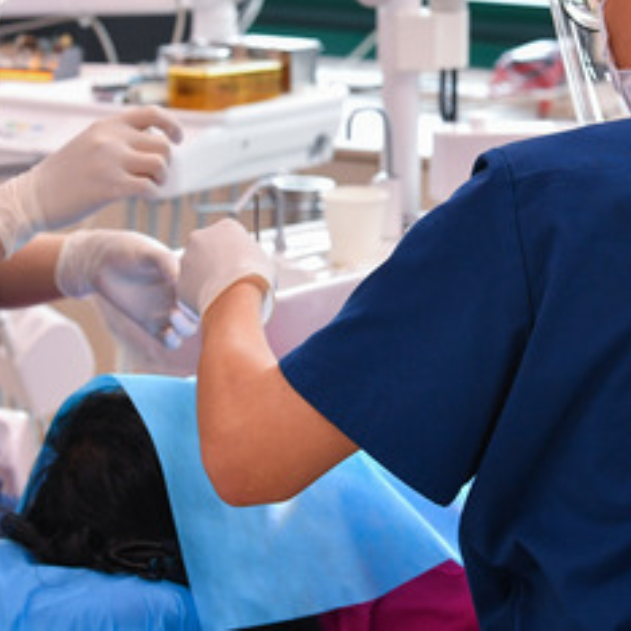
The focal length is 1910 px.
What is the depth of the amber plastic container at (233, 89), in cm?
296.3
